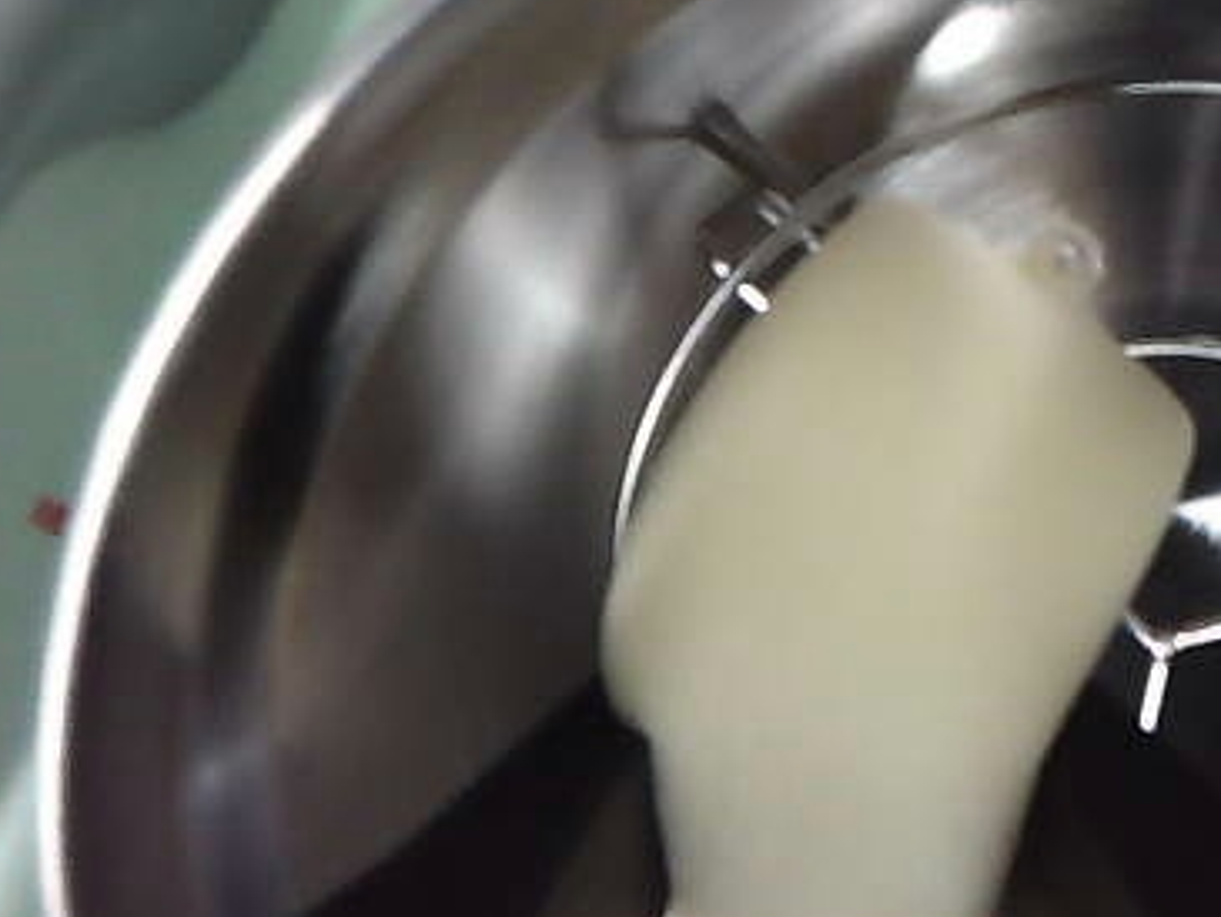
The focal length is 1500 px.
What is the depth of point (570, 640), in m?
0.150
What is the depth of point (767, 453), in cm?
9.8
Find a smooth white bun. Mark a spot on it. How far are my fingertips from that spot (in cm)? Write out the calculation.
Where the fingertips would meet: pixel (842, 678), depth ≈ 12.3 cm
Smooth white bun: pixel (888, 604), depth ≈ 9.6 cm
Forward = object depth - fingertip depth = 9.6 - 12.3 = -2.7 cm
Right of the fingertips ≈ 0.3 cm
Down from the fingertips ≈ -1.1 cm
Distance = √(forward² + right² + down²) = √((-2.7)² + 0.3² + (-1.1)²) = 2.9 cm
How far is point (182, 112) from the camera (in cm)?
14.0
